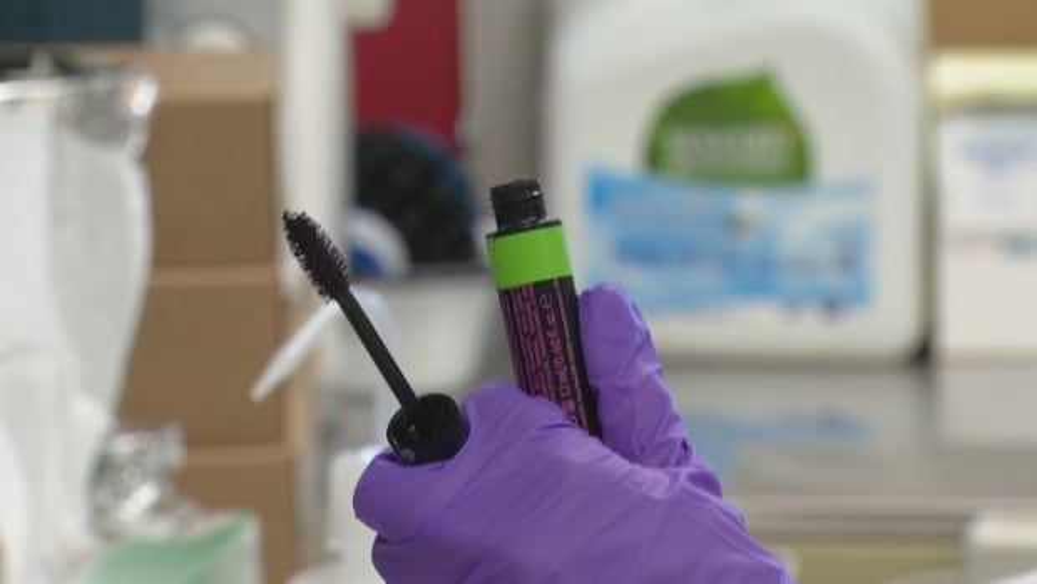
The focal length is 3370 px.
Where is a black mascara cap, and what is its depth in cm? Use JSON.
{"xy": [429, 430], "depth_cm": 85.7}
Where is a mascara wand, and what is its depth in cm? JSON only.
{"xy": [417, 412], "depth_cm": 85.1}
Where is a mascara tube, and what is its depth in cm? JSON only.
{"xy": [537, 302], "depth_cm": 86.0}
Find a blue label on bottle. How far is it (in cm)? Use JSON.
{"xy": [731, 243], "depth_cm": 187.8}
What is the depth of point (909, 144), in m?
1.852
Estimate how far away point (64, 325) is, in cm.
122.9
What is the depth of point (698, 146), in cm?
187.4
